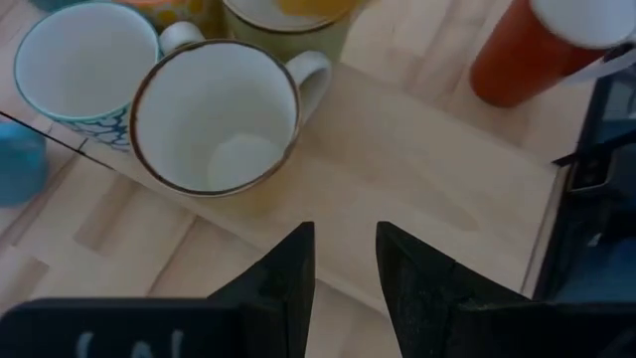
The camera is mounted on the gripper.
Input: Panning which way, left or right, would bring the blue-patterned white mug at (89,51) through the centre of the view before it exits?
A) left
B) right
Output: A)
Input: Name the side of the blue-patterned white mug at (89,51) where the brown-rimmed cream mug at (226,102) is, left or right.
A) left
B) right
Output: B)
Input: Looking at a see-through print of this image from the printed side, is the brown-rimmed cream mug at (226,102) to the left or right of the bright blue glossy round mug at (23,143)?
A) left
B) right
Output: B)
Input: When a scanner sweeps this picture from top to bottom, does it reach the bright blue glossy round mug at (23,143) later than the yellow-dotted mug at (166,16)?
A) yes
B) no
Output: A)
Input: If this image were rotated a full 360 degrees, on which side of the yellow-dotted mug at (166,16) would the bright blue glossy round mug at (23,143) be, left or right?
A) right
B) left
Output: B)
